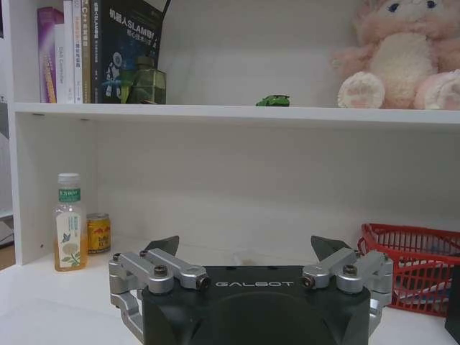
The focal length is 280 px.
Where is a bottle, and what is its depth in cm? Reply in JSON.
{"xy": [69, 231], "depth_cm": 58.2}
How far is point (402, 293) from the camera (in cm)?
49.7
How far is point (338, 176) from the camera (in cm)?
66.2
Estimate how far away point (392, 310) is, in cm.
50.3
